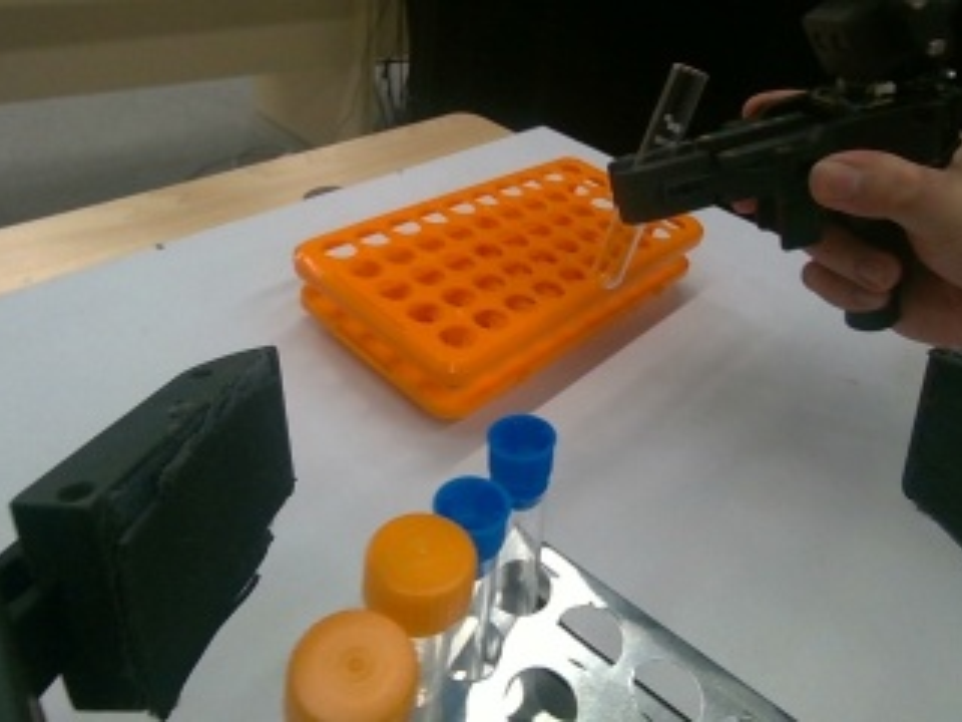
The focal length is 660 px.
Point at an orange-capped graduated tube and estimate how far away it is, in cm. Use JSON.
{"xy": [353, 660], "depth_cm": 10.3}
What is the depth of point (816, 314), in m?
0.469
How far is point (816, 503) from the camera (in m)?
0.328
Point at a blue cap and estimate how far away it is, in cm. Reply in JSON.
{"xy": [521, 434], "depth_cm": 15.5}
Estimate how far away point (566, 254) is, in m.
0.378
